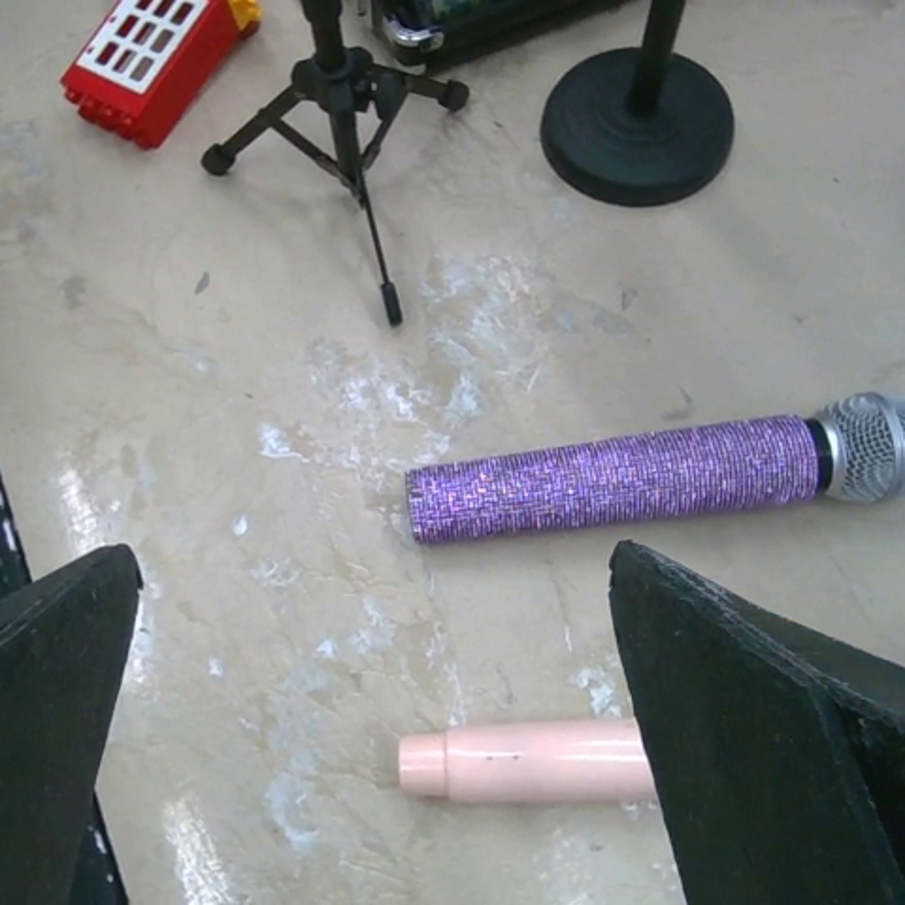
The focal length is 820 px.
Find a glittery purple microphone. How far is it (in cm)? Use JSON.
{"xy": [853, 453], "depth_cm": 35.5}
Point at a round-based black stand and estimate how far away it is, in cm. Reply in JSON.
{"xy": [636, 127], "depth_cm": 46.4}
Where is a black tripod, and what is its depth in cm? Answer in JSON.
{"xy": [336, 80], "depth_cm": 39.3}
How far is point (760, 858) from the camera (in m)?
0.095
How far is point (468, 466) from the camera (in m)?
0.382
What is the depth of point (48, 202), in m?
0.508
